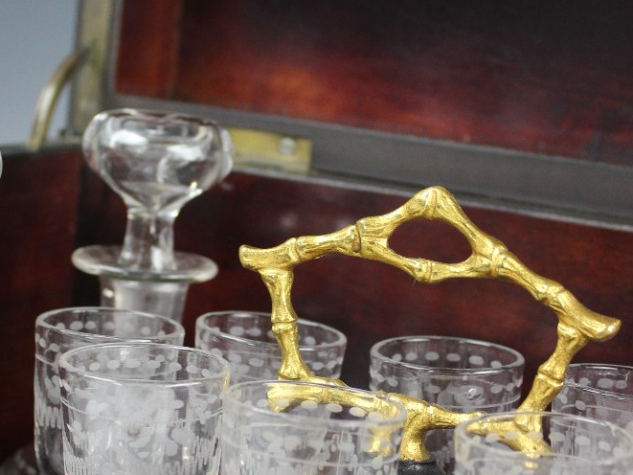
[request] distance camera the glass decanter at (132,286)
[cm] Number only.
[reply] 67.6
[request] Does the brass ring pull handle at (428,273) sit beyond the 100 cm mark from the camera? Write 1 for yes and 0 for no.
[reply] 0
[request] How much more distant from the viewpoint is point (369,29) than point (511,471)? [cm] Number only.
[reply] 22.9
